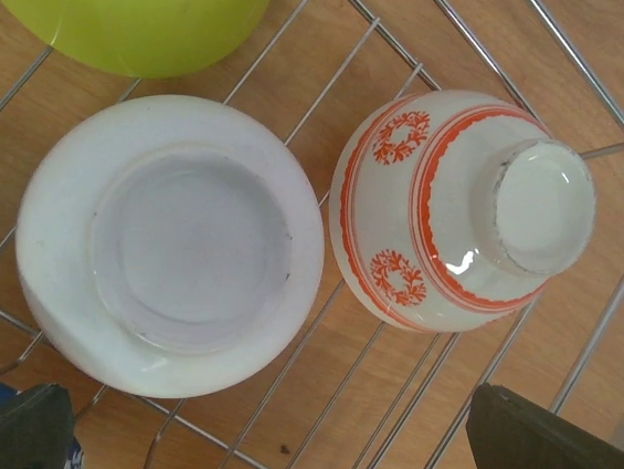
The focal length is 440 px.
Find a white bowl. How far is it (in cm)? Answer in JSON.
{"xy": [171, 246], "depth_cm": 12.2}
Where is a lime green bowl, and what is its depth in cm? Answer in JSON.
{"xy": [129, 33], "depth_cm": 13.9}
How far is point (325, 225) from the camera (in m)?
0.219
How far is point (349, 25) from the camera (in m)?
0.218
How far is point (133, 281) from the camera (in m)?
0.119
